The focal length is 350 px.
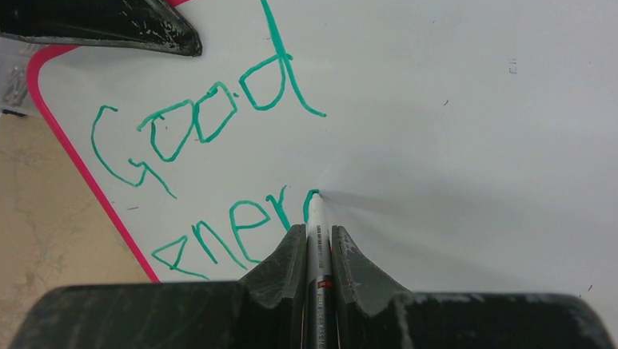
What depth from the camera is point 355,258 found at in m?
0.103

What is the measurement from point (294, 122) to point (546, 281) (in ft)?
0.550

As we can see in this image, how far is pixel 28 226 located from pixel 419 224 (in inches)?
19.09

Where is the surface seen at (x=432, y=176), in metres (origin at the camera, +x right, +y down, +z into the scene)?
(0.064, 0.001, 0.176)

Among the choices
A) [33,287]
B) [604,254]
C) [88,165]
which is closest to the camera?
[604,254]

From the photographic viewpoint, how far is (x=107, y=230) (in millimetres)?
398

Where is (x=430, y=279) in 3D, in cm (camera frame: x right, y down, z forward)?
(7.3, 6.3, 20.5)

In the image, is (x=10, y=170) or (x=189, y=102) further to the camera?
(x=10, y=170)

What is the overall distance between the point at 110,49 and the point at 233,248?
0.425ft

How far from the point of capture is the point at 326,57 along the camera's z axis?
6.29 inches

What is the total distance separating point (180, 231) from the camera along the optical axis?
8.79 inches

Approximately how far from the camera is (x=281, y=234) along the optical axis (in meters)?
0.210

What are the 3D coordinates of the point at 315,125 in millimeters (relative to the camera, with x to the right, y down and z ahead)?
(3, -25, 175)

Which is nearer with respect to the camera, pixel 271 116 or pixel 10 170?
pixel 271 116

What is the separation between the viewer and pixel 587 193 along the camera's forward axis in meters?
0.164

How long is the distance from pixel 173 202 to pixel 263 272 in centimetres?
14.2

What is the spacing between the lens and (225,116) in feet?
0.598

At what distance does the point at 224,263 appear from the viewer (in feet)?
0.753

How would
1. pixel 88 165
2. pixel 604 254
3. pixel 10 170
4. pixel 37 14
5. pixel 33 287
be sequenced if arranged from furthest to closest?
1. pixel 10 170
2. pixel 33 287
3. pixel 88 165
4. pixel 604 254
5. pixel 37 14

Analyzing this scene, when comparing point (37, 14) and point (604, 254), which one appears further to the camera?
point (604, 254)

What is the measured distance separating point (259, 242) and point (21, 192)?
41.9cm

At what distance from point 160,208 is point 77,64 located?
0.090 m

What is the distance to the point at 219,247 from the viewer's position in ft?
0.734
